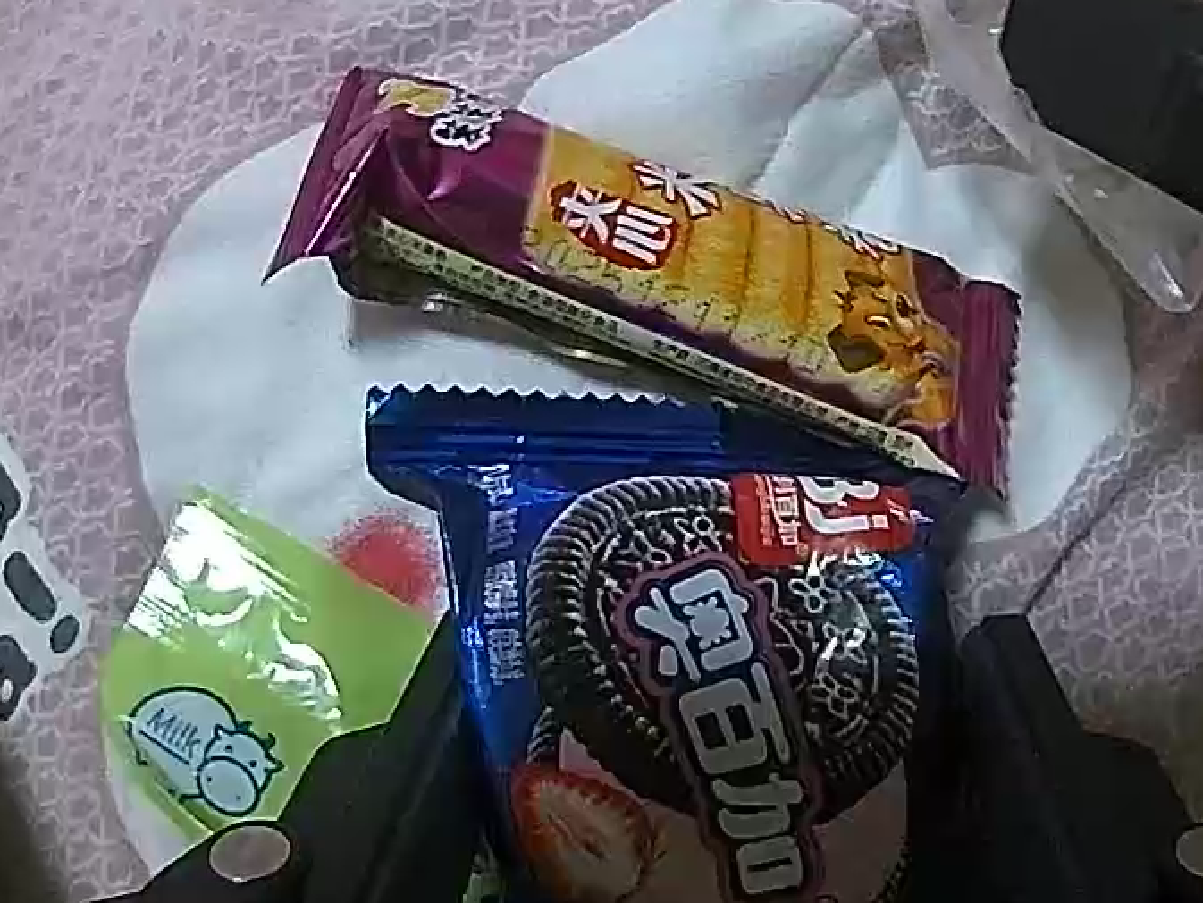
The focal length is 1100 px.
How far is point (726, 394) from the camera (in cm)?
12.1
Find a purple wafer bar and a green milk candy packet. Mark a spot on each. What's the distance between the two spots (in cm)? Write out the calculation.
Purple wafer bar: pixel (664, 272), depth ~ 11.8 cm
Green milk candy packet: pixel (226, 692), depth ~ 11.3 cm
Difference in the image plane ~ 7.0 cm
Depth difference = 11.8 - 11.3 = 0.5 cm
Straight-line distance = sqrt(difference in the image plane**2 + depth difference**2) = sqrt(7.0**2 + 0.5**2) = 7.0 cm
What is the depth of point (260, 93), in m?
0.13
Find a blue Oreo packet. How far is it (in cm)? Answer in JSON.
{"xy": [708, 728], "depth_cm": 10.2}
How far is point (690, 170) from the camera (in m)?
0.14
